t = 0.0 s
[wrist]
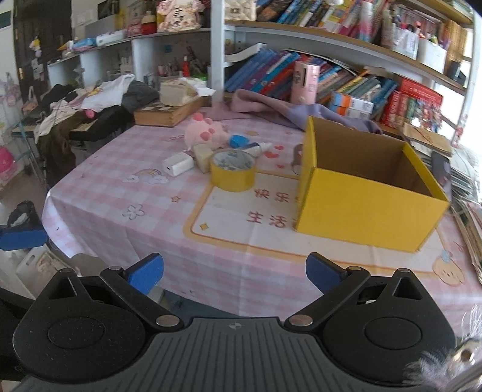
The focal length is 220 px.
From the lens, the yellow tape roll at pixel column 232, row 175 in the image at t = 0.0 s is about 15.7 inches away.
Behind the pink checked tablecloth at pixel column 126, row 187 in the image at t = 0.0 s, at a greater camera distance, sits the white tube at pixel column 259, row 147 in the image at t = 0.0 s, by 3.5 inches.
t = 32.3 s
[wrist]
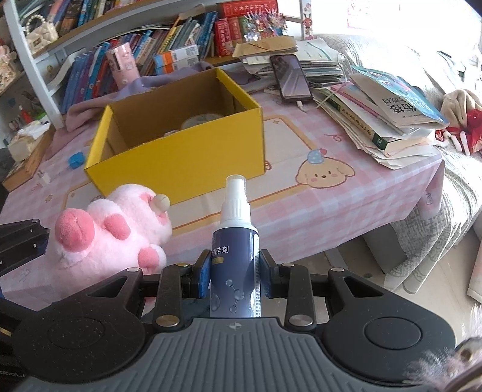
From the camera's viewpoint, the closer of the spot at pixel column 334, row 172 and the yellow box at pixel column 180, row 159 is the yellow box at pixel column 180, row 159.
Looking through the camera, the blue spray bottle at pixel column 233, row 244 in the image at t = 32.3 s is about 5.2 inches away.
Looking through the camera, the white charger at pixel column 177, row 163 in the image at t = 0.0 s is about 17.2 inches away.
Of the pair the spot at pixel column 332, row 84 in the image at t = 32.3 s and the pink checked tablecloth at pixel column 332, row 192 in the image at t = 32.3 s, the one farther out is the spot at pixel column 332, row 84 in the image at t = 32.3 s.
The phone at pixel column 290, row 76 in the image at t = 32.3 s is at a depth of 19.8 inches.
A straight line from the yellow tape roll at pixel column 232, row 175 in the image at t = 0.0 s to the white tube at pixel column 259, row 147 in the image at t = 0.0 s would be 5.4 inches long.
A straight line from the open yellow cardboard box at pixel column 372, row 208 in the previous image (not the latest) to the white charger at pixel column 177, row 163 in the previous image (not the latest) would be 14.0 inches long.
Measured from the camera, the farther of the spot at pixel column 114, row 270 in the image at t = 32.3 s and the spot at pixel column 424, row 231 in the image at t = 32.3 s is the spot at pixel column 424, row 231 in the image at t = 32.3 s.
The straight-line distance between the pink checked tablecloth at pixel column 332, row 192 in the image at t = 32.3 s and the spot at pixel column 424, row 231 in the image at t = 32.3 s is 17.8 inches.
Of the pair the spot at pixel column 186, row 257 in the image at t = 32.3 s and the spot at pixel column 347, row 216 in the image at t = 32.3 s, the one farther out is the spot at pixel column 347, row 216 in the image at t = 32.3 s.
